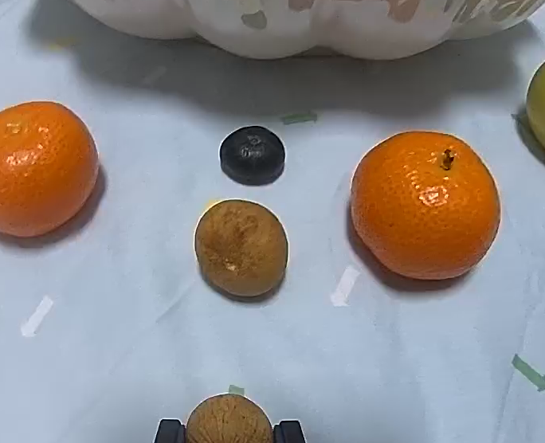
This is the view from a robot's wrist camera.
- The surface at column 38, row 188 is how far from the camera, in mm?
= 134
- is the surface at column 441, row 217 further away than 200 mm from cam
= No.
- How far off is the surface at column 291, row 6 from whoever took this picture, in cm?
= 14
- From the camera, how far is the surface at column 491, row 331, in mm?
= 143
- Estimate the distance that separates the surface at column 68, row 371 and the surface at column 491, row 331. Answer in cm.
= 13
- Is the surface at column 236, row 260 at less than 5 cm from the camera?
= No.
